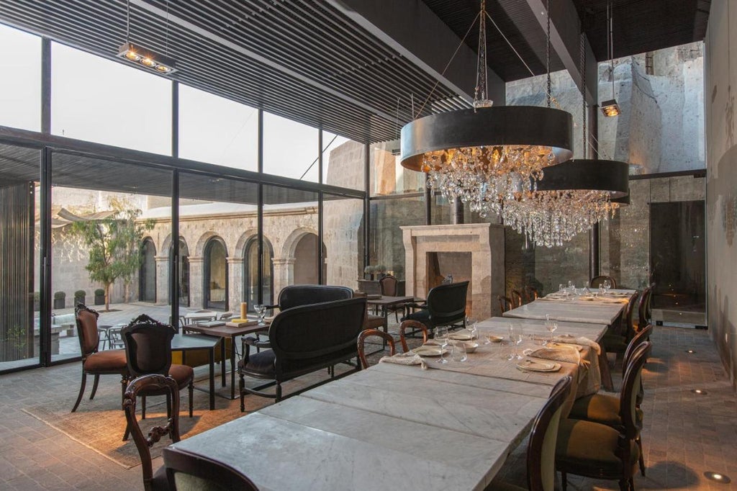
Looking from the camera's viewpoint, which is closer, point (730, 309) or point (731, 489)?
point (731, 489)

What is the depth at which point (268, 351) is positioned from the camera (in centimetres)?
424

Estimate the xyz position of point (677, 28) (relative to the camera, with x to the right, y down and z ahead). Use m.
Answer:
(4.87, -3.42, 6.93)

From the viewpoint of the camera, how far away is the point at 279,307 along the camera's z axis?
19.9 ft

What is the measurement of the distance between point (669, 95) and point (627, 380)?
33.6 ft

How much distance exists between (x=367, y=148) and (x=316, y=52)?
17.3ft

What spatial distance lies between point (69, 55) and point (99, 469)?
5.40 m

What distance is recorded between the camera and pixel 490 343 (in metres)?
3.35

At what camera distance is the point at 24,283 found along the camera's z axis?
5.54 metres

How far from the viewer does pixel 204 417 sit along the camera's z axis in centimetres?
391

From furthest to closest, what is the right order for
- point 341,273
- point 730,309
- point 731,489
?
point 341,273, point 730,309, point 731,489

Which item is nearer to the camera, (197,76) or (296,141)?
(197,76)

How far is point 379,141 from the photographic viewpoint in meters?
11.0

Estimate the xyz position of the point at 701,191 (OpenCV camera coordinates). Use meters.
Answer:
(6.22, -1.00, 8.22)

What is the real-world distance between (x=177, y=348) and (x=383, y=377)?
7.14ft

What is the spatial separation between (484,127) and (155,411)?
3787mm

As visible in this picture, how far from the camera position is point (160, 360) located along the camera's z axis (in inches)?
142

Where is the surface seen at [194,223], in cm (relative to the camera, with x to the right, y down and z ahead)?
(-304, -38, 770)

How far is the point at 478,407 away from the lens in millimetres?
2000

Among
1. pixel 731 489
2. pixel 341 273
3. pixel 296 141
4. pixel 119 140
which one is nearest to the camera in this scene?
pixel 731 489

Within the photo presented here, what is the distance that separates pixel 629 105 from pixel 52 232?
424 inches

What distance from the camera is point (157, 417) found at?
3.94 m

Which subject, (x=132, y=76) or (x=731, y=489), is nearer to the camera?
(x=731, y=489)
